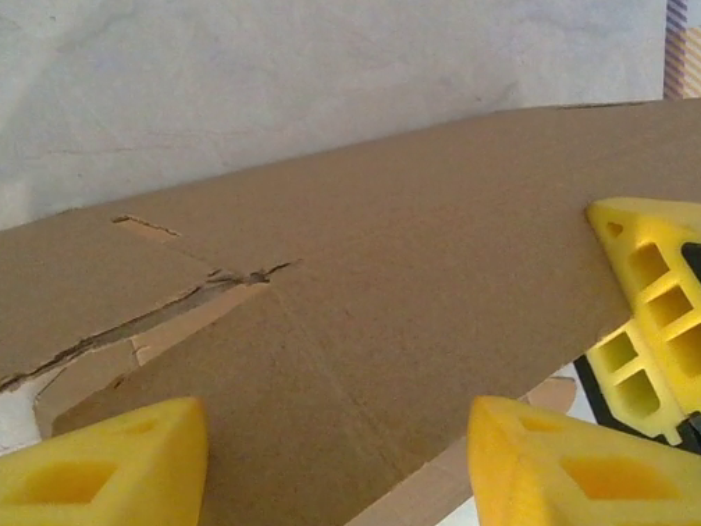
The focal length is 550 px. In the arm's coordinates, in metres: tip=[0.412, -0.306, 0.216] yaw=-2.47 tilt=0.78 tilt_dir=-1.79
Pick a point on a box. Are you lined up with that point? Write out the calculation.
Box: at (338, 294)
Going straight down, the gripper lands at: (300, 407)
Error right in the picture ≈ 0.022 m
Error up in the picture ≈ 0.018 m
Picture right, in the arm's axes = (cos(yaw), sin(yaw)) = (cos(-2.47), sin(-2.47)) = (-0.783, -0.622)
Picture up, in the arm's axes = (-sin(yaw), cos(yaw)) = (0.622, -0.783)
Move = error right * picture right + error up * picture up = 0.022 * (-0.783, -0.622) + 0.018 * (0.622, -0.783) = (-0.006, -0.028) m
New position = tip + move = (0.412, -0.306) + (-0.006, -0.028) = (0.406, -0.334) m
Distance to move = sqrt((-0.006)^2 + (-0.028)^2) = 0.029 m
Lined up (within 0.02 m)? 0.029 >= 0.02, so no
